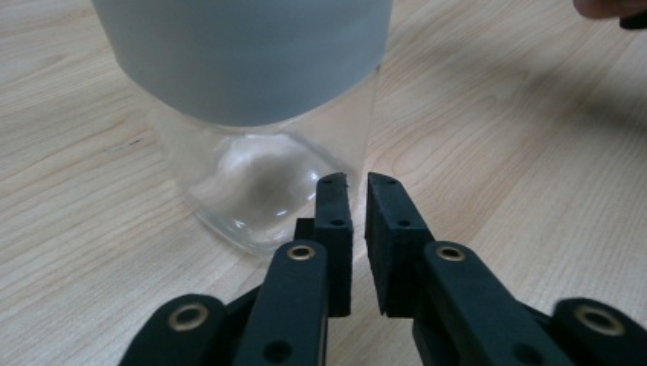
Distance of the desk at pixel (527, 153) from the lens in centimetres? Write "skip" for anything that's not in the picture.
23.6 cm

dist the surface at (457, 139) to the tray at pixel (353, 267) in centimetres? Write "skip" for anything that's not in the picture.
skip

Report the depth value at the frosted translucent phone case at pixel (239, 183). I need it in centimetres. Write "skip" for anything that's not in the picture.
skip

